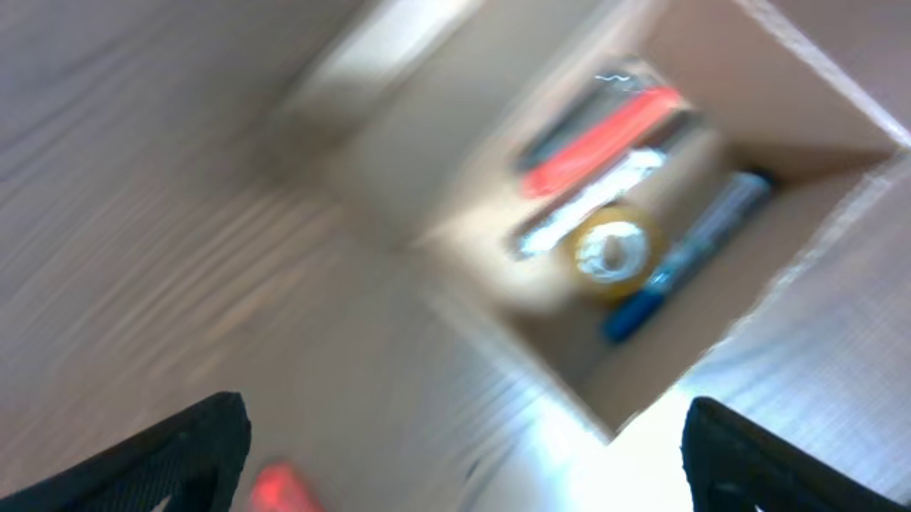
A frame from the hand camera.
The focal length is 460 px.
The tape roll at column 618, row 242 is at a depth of 29.1 centimeters.
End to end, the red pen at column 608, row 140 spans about 11.1 centimeters.
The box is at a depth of 23.6 centimeters.
